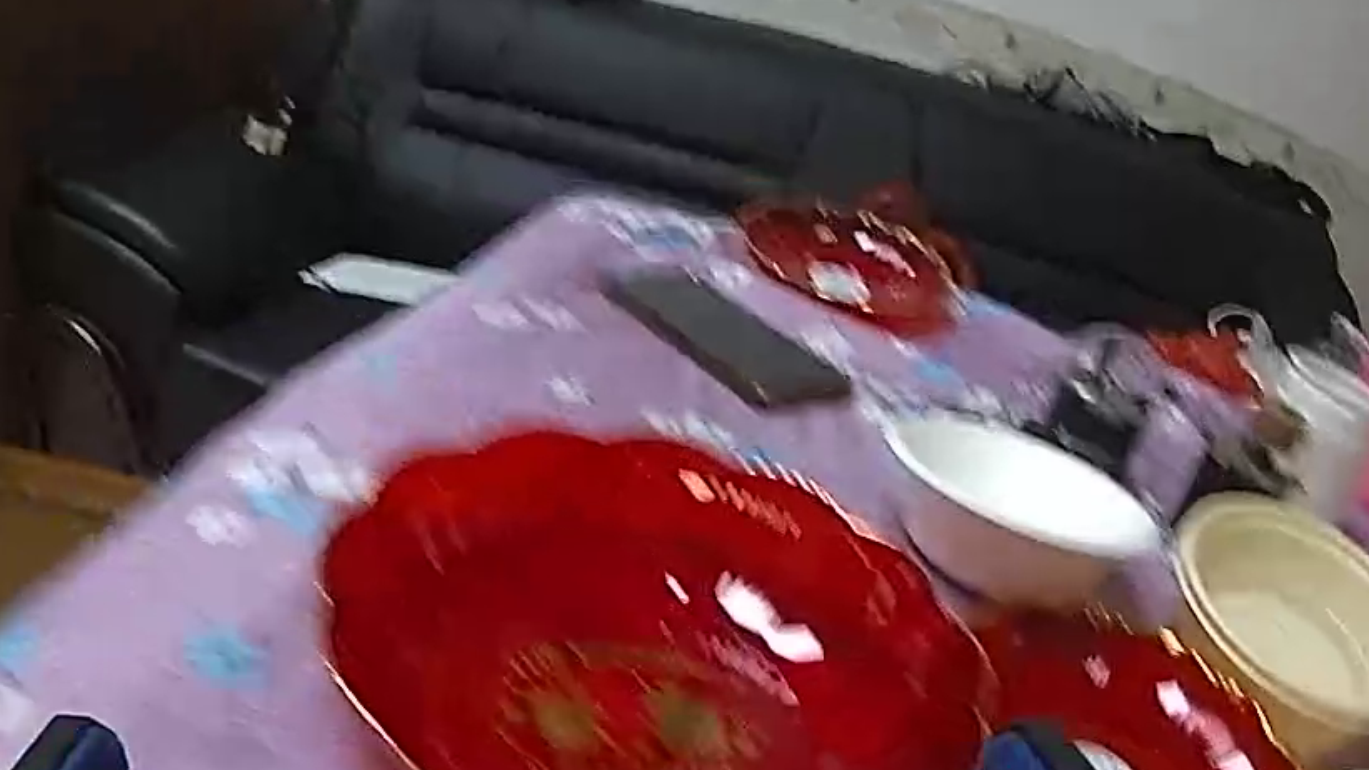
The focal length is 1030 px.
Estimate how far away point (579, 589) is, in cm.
34.5
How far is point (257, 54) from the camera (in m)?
1.65
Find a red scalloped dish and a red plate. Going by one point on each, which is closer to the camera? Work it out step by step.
Red scalloped dish: at (636, 659), depth ≈ 33.4 cm
Red plate: at (876, 269), depth ≈ 75.5 cm
Comparison: 33.4 < 75.5
Closer: red scalloped dish
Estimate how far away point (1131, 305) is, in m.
1.44
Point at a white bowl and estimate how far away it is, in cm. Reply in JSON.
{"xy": [1024, 539], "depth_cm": 36.9}
